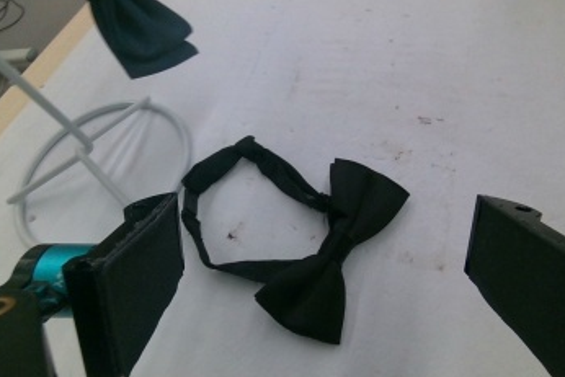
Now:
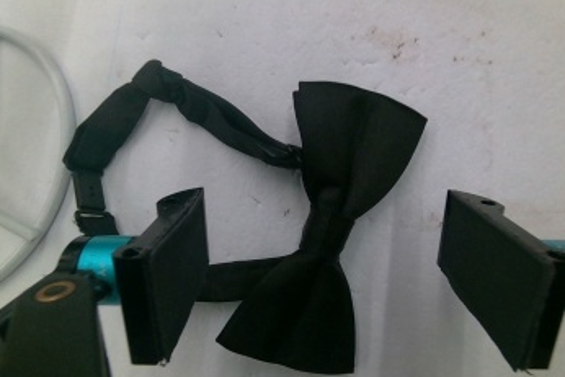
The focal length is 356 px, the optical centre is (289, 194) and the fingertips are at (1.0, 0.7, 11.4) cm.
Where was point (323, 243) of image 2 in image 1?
[333, 250]
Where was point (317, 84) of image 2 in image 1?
[345, 161]
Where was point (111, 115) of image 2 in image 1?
[216, 162]
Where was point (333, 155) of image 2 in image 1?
[348, 200]
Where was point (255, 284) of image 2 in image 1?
[278, 272]
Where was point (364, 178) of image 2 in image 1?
[366, 217]
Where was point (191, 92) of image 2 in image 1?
[269, 156]
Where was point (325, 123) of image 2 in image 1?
[346, 182]
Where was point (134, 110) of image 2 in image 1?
[230, 162]
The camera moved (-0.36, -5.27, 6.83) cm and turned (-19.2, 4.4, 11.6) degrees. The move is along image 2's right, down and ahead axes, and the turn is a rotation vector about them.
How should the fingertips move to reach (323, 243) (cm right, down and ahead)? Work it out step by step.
Same point in image 1: (333, 250)
Lens distortion: small
Corrected for the turn = (333, 250) rotated by (19.2, -4.4, -11.6) degrees = (304, 123)
Shift in y = 123 - 243 = -120 px
Pixels from centre = 123 - 194 = -71 px
Depth = (focal length × move down - pixels from centre × move ahead) / shift = (356 × (-5.27) - (-71) × 6.83) / (-120) = (-1876.12 - (-484.93)) / (-120) = -1391.19 / (-120) = 11.6 cm
Right of the camera = (x - centre x) × depth / focal length = (323 - 289) × 11.6 / 356 = 1.1 cm
Down from the camera = (y - centre y) × depth / focal length = (243 - 194) × 11.6 / 356 = 1.6 cm
From the fingertips = (right, down, depth) - fingertips = (1.1, 1.6, 11.6) - (1.0, 0.7, 11.4) = (0.1, 0.9, 0.2) cm
Would the fingertips close on that exact spot? yes
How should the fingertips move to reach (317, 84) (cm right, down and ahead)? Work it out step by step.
Same point in image 1: (345, 161)
Lens distortion: small
Corrected for the turn = (345, 161) rotated by (19.2, -4.4, -11.6) degrees = (300, 24)
Shift in y = 24 - 84 = -60 px
Pixels from centre = 24 - 194 = -170 px
Depth = (focal length × move down - pixels from centre × move ahead) / shift = (356 × (-5.27) - (-170) × 6.83) / (-60) = (-1876.12 - (-1161.1)) / (-60) = -715.02 / (-60) = 11.9 cm
Right of the camera = (x - centre x) × depth / focal length = (317 - 289) × 11.9 / 356 = 0.9 cm
Down from the camera = (y - centre y) × depth / focal length = (84 - 194) × 11.9 / 356 = -3.7 cm
From the fingertips = (right, down, depth) - fingertips = (0.9, -3.7, 11.9) - (1.0, 0.7, 11.4) = (-0.1, -4.4, 0.5) cm
Would the fingertips close on that exact spot? no
